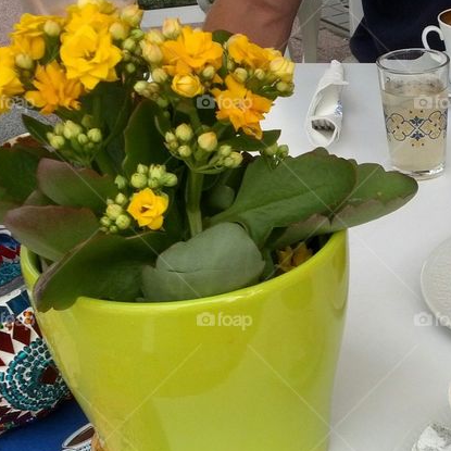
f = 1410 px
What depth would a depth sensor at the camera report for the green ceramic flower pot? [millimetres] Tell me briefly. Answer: Approximately 589 millimeters.
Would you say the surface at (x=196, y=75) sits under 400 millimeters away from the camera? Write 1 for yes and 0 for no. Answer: 0
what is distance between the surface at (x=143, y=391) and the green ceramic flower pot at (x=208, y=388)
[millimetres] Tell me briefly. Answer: That's roughly 26 millimeters.
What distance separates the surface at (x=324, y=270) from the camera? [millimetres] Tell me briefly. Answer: 599 millimeters, roughly.
